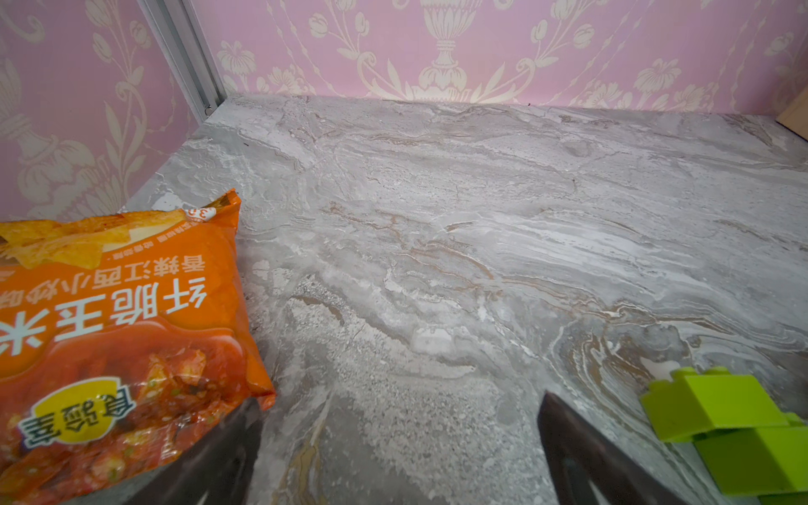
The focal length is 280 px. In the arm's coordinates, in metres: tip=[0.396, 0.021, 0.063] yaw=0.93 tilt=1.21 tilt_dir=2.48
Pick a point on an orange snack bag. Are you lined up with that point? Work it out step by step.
Orange snack bag: at (130, 360)
Spot straight below the gripper: (397, 442)
Error right in the image ≈ -0.113 m
Error up in the image ≈ 0.021 m
Image right, in the arm's axes = (cos(yaw), sin(yaw)) = (cos(0.93), sin(0.93)) = (0.598, 0.802)
Image up, in the arm's axes = (-sin(yaw), cos(yaw)) = (-0.802, 0.598)
Move = error right * image right + error up * image up = -0.113 * (0.598, 0.802) + 0.021 * (-0.802, 0.598) = (-0.084, -0.078) m
Target = tip + move = (0.396, 0.021) + (-0.084, -0.078) = (0.312, -0.057) m
Length of the move = sqrt((-0.084)^2 + (-0.078)^2) = 0.115 m
Lined up (within 0.02 m)? 0.115 >= 0.02, so no
